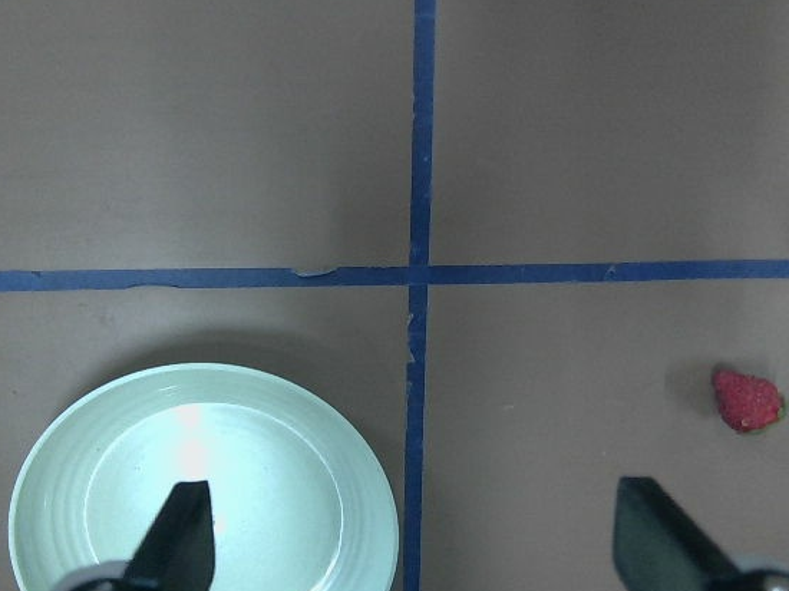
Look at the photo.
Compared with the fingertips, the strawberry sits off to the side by 18.3 centimeters right.
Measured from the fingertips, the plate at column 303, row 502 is 21.4 centimeters away.
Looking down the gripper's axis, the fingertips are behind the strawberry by 18.7 centimeters.
